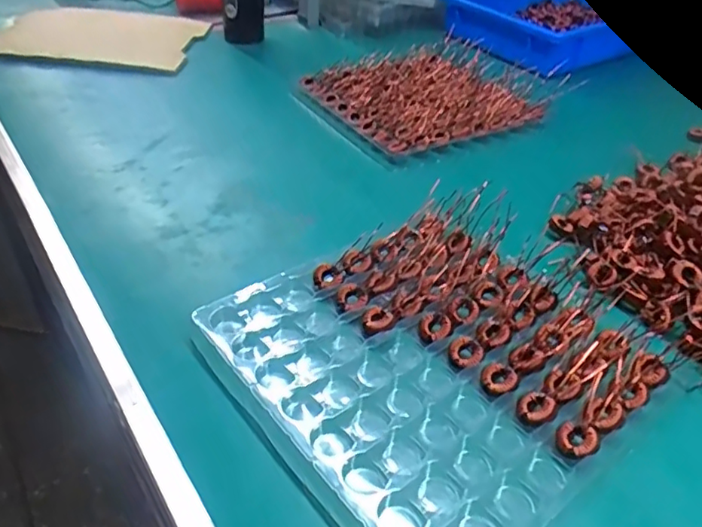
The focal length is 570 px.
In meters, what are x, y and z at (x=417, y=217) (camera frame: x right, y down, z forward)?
(0.067, -0.047, 0.580)

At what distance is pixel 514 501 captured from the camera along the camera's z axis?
0.372 m

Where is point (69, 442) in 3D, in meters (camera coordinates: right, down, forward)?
(-0.642, 0.408, 1.309)

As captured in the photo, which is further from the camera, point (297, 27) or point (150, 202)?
point (297, 27)

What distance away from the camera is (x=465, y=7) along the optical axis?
1.144m

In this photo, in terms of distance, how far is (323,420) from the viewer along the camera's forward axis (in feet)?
1.309

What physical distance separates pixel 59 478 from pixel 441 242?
3.785 feet

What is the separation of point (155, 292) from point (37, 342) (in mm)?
932

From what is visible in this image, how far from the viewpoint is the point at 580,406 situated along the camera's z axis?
41.8 cm

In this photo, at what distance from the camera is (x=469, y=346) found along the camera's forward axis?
464 mm

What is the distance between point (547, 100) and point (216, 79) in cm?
55.3

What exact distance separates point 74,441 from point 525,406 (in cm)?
121.0

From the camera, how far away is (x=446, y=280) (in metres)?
0.515

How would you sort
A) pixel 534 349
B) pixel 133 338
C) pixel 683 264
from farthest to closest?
pixel 133 338, pixel 683 264, pixel 534 349

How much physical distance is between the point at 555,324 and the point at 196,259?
0.331 m

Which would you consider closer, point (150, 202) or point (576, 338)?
point (576, 338)

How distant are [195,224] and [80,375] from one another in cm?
90.6

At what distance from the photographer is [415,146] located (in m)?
0.746

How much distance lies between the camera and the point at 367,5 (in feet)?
3.920

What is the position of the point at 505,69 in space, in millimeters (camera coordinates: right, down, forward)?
(244, -306, 906)

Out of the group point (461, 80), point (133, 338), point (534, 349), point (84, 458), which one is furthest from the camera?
point (84, 458)

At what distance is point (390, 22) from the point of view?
3.875 ft

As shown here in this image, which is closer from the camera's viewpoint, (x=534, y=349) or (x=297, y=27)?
(x=534, y=349)
